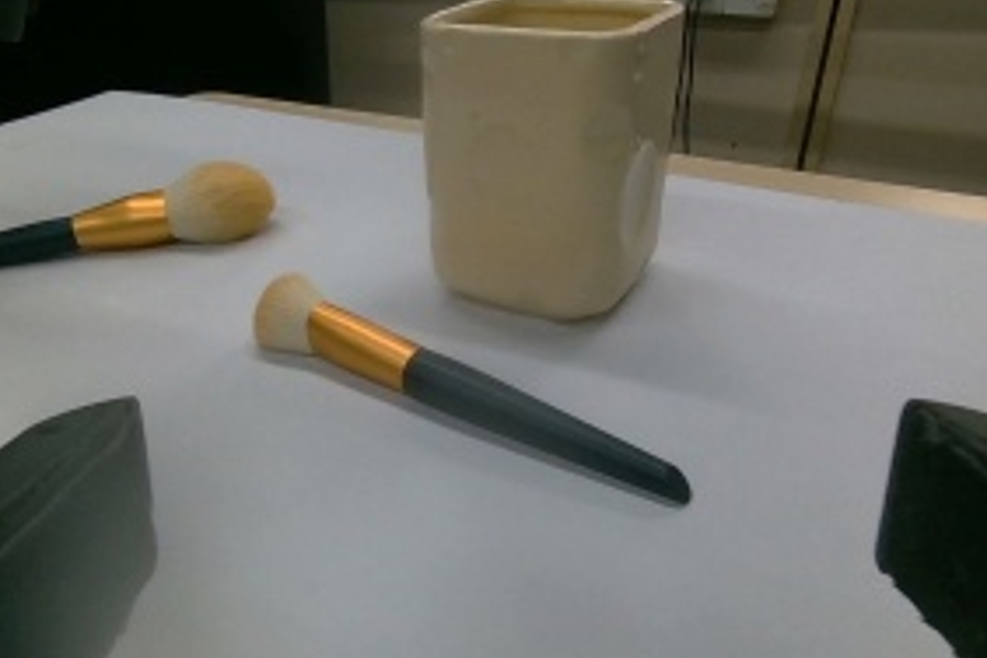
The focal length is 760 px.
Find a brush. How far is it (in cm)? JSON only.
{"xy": [306, 327], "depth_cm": 27.8}
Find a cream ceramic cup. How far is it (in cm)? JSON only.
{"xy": [547, 64], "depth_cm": 24.6}
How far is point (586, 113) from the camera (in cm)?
25.0
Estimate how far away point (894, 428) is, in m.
0.239
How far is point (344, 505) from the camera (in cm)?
22.2
